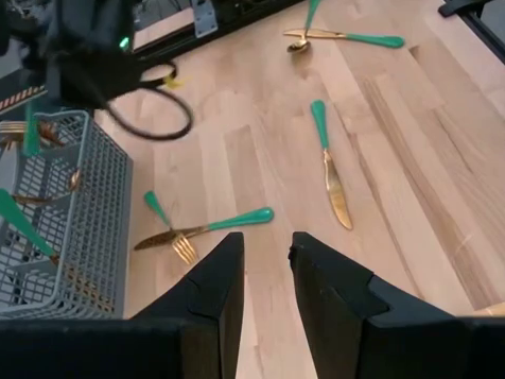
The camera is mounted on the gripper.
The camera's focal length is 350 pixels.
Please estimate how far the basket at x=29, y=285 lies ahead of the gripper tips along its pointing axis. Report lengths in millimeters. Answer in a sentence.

The axial distance from the jaws to the basket at x=29, y=285 is 265 millimeters.

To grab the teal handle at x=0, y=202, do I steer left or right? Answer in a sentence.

To reach the teal handle at x=0, y=202, the hand has to go left.

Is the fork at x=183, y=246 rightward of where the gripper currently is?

no

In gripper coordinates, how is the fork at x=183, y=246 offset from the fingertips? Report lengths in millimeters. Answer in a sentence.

The TCP reaches the fork at x=183, y=246 after a tool-frame translation of 93 millimeters to the left, 195 millimeters down and 355 millimeters forward.

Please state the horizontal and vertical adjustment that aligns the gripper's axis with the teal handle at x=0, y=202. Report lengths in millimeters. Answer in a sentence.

The sideways and vertical offset from the gripper's axis to the teal handle at x=0, y=202 is 257 millimeters to the left and 75 millimeters down.

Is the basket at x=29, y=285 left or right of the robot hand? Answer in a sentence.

In this image, the basket at x=29, y=285 sits on the gripper's left.

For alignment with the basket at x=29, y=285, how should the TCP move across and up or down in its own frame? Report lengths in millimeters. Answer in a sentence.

The in-plane displacement from the gripper axis to the basket at x=29, y=285 amounts to 273 millimeters to the left and 200 millimeters down.

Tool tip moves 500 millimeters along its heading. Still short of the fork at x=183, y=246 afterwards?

no

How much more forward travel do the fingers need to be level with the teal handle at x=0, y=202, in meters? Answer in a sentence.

In the pointing direction, the distance still to close between the jaws and the teal handle at x=0, y=202 is 0.230 meters.

